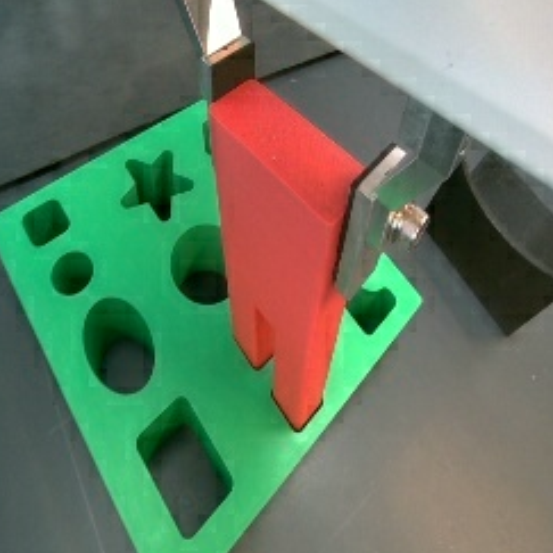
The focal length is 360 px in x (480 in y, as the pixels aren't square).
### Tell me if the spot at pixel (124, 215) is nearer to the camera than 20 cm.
No.

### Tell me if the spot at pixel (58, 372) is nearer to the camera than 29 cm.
Yes.

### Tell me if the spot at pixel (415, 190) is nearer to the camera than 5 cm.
No.

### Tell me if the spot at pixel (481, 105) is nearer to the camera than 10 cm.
Yes.

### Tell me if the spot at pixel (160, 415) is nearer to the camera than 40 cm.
Yes.

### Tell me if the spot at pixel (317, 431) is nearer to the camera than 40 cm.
Yes.

